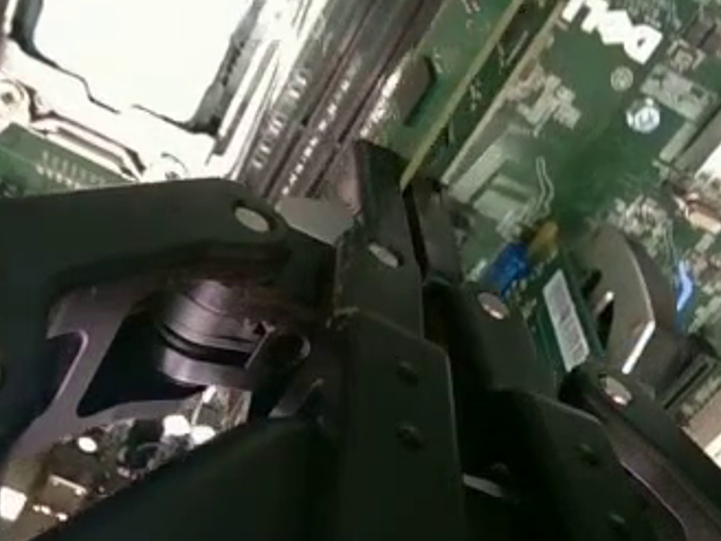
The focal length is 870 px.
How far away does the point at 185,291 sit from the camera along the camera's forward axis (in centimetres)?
11.2

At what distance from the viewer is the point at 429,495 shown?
3.19 inches

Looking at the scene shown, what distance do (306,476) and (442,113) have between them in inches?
4.03

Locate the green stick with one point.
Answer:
(502, 31)

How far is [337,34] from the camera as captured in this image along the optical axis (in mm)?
209

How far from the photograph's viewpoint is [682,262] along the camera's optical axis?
24.1cm

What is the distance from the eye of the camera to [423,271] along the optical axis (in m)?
0.140

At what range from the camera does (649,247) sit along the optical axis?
0.239 meters

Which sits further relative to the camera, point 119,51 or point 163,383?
point 119,51

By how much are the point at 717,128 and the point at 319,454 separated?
164 mm

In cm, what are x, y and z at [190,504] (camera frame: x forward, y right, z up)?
(7.6, -1.5, -2.0)

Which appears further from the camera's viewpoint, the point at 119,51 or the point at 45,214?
the point at 119,51

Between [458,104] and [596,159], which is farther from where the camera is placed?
[596,159]

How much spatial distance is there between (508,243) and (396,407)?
15.3 centimetres

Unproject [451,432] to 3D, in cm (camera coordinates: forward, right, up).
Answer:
(9.2, 0.9, -1.7)

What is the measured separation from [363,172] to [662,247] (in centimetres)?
11.6

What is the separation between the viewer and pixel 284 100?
0.713 feet

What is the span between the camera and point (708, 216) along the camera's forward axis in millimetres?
229
